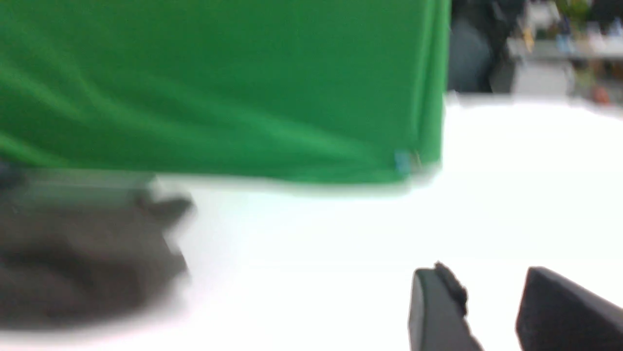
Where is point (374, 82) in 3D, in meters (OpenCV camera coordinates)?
(0.077, -0.145, 0.633)

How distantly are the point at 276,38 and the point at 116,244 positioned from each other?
0.350 meters

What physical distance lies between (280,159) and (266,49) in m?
0.166

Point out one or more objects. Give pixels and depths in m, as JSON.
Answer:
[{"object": "shirt", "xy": [82, 259], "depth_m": 0.397}]

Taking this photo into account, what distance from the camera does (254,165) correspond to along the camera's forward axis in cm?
69.9

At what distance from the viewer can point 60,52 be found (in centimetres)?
65.6

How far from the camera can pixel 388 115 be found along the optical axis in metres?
0.654

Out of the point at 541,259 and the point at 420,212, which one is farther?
the point at 420,212

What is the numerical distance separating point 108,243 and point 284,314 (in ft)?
0.604

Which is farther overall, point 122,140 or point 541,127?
point 541,127

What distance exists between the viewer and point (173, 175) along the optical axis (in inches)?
28.16

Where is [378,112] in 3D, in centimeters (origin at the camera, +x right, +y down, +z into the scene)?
(8.7, -10.5, 65.3)

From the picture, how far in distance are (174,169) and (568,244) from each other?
576 millimetres

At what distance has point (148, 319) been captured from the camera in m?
0.413

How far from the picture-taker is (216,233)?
567mm

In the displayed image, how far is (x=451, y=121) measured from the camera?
111.3 centimetres

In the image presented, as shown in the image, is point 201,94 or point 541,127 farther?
point 541,127

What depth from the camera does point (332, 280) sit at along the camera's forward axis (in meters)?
0.477
